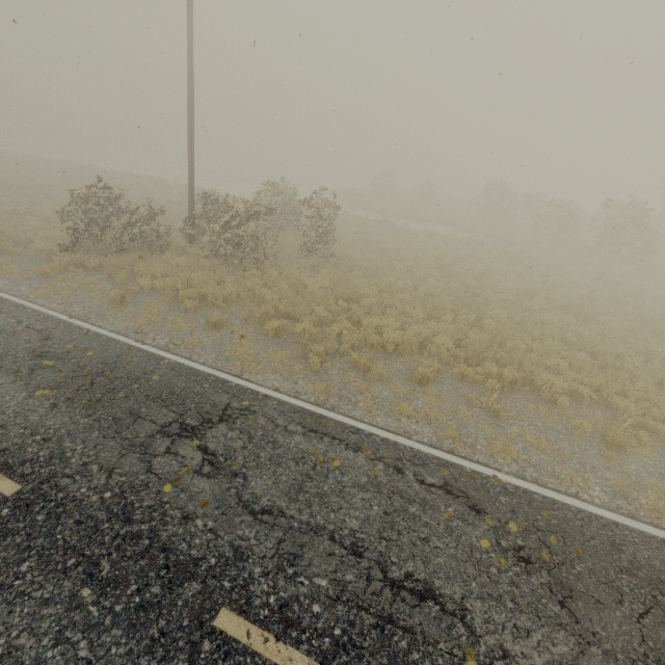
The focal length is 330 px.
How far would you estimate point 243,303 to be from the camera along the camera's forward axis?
11.2 m

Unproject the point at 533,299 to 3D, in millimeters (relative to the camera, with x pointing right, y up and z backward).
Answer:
(7748, 1261, -12812)

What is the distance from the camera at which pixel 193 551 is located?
4285mm

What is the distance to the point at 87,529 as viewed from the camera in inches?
173

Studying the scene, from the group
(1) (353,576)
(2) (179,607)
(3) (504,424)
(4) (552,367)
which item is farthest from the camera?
(4) (552,367)

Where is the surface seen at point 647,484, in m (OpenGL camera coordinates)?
(5.91, -2.85, -6.23)

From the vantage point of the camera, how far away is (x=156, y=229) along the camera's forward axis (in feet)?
43.7

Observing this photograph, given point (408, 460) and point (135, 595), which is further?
point (408, 460)

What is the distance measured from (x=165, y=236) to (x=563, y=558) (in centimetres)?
1548

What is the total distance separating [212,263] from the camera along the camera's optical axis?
1306 centimetres

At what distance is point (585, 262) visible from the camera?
19000 mm

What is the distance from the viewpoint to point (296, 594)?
3986 mm

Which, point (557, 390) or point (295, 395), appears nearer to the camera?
point (295, 395)

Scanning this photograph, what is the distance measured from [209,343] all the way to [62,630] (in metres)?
6.09

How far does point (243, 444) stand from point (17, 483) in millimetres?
3191

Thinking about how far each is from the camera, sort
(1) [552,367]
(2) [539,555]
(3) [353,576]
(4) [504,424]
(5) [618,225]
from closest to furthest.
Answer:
1. (3) [353,576]
2. (2) [539,555]
3. (4) [504,424]
4. (1) [552,367]
5. (5) [618,225]

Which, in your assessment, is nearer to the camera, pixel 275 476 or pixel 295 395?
pixel 275 476

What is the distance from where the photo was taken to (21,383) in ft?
21.6

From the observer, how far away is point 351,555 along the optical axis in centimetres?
443

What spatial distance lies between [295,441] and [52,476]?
12.1 ft
